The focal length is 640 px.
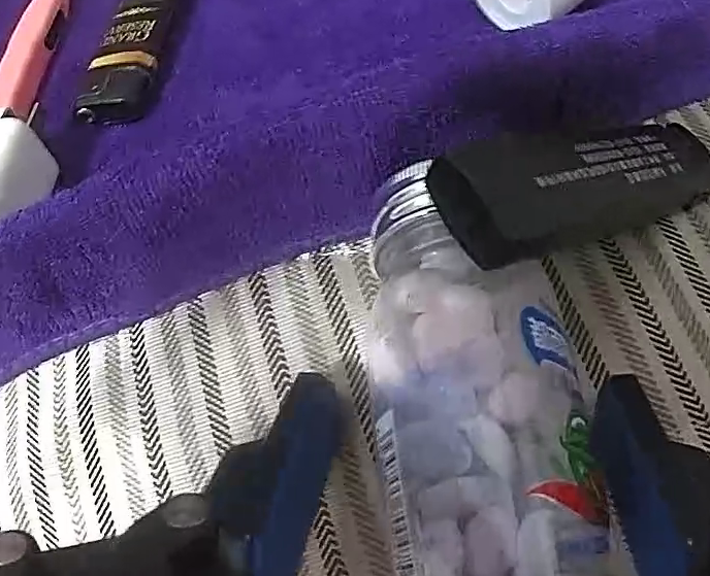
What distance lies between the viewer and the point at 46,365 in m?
0.145

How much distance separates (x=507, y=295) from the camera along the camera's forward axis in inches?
4.10

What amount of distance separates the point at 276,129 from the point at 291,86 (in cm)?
5.5

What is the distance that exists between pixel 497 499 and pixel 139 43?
15.6 cm

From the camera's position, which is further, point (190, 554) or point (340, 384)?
point (340, 384)

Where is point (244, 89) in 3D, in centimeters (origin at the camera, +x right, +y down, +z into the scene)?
(-3.2, -5.4, 16.8)

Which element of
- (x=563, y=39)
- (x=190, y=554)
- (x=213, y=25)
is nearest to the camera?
(x=190, y=554)

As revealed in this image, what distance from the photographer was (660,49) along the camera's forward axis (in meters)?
0.127

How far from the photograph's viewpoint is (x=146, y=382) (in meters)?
0.139

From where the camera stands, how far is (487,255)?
0.096 m

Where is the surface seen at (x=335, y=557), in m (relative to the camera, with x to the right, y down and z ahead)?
(-0.005, 0.053, 0.116)

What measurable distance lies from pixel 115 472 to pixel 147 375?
0.077 ft

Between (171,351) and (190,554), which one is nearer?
(190,554)

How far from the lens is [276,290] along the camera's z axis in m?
0.144

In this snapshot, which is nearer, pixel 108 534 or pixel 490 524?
pixel 490 524

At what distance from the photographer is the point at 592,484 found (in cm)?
9.1

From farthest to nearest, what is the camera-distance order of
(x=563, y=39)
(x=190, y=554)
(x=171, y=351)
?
(x=171, y=351) > (x=563, y=39) > (x=190, y=554)

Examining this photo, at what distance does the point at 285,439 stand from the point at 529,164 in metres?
0.062

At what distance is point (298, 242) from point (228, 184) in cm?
2.5

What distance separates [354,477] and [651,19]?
0.117 metres

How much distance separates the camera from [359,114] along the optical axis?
0.118 meters

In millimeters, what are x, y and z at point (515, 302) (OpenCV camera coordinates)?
(27, 3, 104)

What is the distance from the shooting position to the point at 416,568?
90 millimetres
